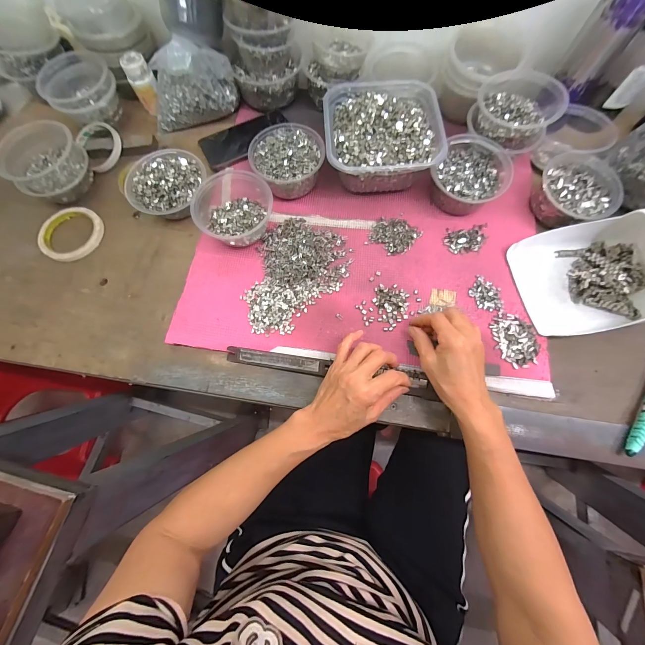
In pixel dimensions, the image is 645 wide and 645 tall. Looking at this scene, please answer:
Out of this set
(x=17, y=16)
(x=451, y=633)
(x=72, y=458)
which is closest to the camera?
(x=451, y=633)

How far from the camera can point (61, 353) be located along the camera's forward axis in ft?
1.387

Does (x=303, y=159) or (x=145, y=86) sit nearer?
(x=303, y=159)

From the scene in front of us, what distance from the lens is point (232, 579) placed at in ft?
1.308

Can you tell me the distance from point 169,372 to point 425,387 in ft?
1.148

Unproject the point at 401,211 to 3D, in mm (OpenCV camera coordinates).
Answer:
(127, -179, 471)

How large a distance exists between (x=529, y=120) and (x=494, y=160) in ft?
0.199

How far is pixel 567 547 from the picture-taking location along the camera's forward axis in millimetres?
476

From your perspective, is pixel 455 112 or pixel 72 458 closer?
pixel 455 112

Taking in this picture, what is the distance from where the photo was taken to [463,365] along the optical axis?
1.060ft

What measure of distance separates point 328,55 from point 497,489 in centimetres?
65.1

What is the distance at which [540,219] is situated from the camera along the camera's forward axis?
0.457 meters

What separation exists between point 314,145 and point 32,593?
72.3 cm

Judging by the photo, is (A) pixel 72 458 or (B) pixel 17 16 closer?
(B) pixel 17 16

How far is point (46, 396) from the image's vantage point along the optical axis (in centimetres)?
101.5

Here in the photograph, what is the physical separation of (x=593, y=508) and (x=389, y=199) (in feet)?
3.230

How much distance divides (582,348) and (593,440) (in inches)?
4.72

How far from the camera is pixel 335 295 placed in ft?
1.413

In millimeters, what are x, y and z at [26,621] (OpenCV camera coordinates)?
(-383, 387, 377)

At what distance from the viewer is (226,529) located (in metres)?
0.327

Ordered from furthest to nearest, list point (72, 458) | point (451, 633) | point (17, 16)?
point (72, 458)
point (17, 16)
point (451, 633)

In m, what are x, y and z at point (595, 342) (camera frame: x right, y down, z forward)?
(0.379, 0.028, 0.407)

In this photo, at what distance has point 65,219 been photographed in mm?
488
